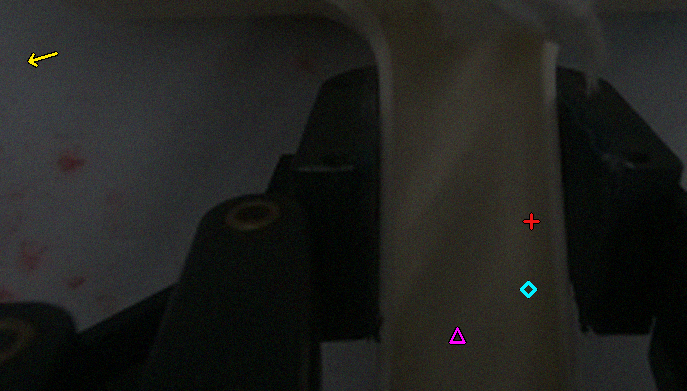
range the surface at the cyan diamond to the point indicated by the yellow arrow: 10 cm.
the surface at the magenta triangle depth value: 9 cm.
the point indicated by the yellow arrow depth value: 12 cm.
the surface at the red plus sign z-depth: 9 cm.
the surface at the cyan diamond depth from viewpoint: 9 cm.
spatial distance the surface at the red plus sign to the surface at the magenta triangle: 2 cm.
